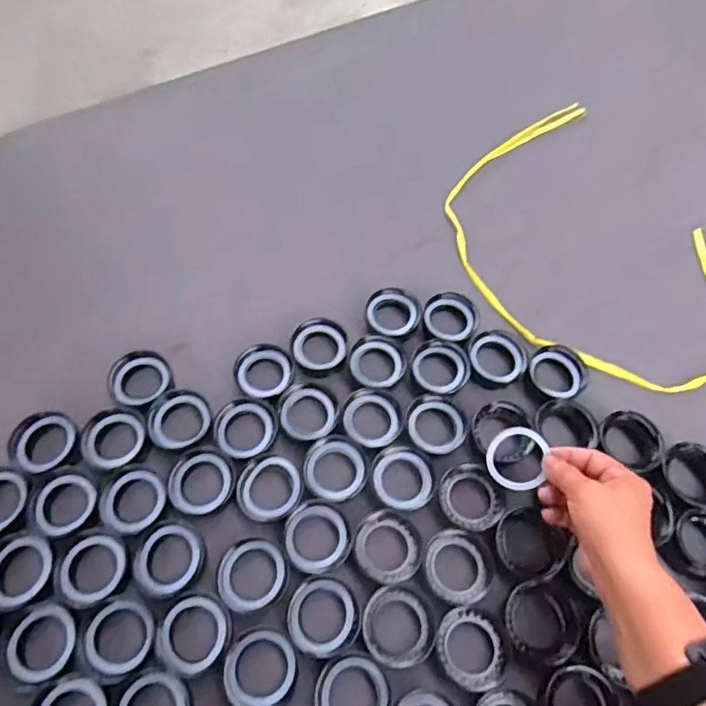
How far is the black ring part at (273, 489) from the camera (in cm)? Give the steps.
Edges: (269, 455), (269, 522)
Physical span ≈ 7.0 cm
Span in the image = 522 − 455 = 67 px
Focal length ≈ 530 px
Distance = focal length × physical span ÷ span in the image = 530 × 7.0 ÷ 67 = 55.4 cm
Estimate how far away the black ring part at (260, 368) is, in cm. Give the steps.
Edges: (233, 371), (294, 371)
Physical span ≈ 6.9 cm
Span in the image = 294 − 233 = 61 px
Distance = focal length × physical span ÷ span in the image = 530 × 6.9 ÷ 61 = 60.0 cm
